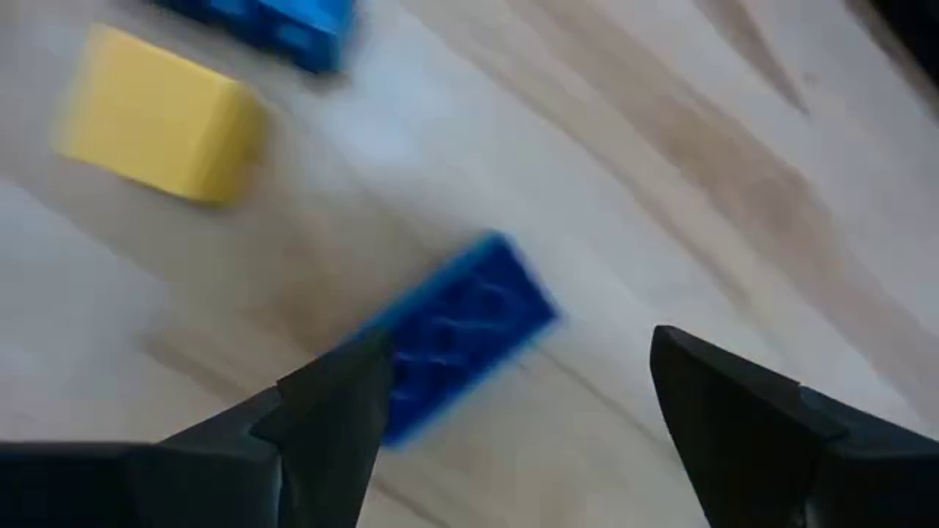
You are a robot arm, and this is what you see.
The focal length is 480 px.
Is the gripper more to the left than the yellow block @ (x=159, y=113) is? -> no
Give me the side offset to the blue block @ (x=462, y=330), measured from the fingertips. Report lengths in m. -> left: 0.014 metres
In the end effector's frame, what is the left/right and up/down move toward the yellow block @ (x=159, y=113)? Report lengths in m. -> left: 0.082 metres, up: 0.051 metres
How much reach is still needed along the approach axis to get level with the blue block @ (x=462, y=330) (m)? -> about 0.022 metres
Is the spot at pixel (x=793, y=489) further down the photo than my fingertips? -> yes
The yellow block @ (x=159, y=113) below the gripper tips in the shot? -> no
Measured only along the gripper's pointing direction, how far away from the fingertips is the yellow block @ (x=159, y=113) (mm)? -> about 16 millimetres
